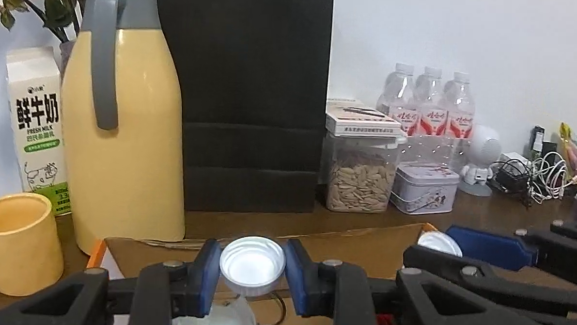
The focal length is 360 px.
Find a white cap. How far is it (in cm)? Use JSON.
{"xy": [252, 266], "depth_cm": 12.9}
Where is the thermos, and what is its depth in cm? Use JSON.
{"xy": [125, 144], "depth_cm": 33.9}
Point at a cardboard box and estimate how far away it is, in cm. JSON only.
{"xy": [353, 247], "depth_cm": 34.2}
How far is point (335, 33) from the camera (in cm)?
57.2
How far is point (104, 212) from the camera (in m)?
0.36
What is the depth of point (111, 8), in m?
0.27
